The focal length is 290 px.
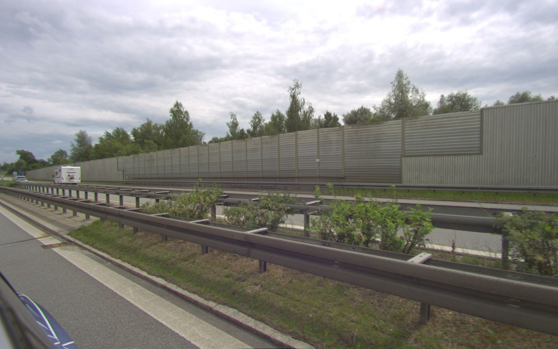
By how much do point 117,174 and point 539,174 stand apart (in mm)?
53911

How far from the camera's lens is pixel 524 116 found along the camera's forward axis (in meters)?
14.1

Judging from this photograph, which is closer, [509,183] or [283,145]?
[509,183]

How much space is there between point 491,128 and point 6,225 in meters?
20.8

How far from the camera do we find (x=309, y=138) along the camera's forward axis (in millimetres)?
21907

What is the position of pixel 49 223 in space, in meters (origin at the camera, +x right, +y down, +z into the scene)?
(-7.01, 1.52, 9.02)

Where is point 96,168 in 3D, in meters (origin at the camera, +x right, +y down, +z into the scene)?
(-35.70, -0.96, 58.11)

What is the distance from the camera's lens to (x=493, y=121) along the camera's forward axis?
583 inches

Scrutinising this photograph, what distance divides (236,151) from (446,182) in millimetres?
17732

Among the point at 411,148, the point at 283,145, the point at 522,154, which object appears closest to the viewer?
the point at 522,154

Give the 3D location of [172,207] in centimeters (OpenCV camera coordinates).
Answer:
(-396, 129, 1124)

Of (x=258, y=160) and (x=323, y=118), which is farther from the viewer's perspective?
(x=323, y=118)

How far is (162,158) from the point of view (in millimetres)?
37765

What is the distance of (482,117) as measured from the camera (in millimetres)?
15103

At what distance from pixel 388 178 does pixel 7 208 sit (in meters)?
20.7

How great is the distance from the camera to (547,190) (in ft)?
40.3

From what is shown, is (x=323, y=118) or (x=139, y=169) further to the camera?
(x=323, y=118)

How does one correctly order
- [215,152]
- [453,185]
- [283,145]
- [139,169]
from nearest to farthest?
[453,185] → [283,145] → [215,152] → [139,169]

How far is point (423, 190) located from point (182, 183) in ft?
79.9

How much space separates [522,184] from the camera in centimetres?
1413

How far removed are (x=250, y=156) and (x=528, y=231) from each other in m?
24.3

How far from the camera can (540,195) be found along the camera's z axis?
42.4ft

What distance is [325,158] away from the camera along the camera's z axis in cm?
2101
